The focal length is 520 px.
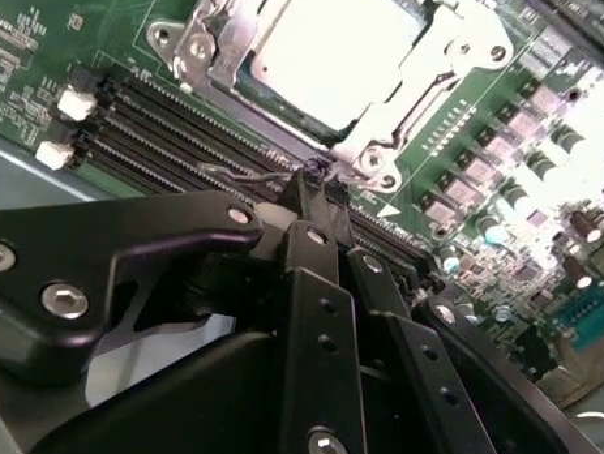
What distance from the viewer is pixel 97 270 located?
77 mm

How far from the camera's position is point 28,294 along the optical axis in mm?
67

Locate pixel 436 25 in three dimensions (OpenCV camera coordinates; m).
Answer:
(0.041, -0.062, 0.160)

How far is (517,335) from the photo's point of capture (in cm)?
23.6

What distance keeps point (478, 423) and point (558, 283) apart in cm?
16.1

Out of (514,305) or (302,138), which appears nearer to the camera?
(302,138)

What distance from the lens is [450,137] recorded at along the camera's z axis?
186 millimetres

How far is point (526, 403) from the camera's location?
10.0 cm

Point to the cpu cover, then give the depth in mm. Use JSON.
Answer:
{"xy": [438, 72], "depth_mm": 171}

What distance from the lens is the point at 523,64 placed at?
0.174 metres

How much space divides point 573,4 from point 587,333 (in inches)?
5.29

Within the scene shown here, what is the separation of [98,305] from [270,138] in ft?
0.395

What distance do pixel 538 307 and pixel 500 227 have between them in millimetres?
54

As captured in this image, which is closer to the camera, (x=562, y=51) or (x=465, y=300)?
(x=562, y=51)

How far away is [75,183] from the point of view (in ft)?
0.614

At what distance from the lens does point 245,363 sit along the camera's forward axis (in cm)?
8.1

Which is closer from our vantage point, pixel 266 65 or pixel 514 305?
pixel 266 65

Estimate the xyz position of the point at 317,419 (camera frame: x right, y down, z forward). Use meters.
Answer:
(0.002, 0.025, 0.068)
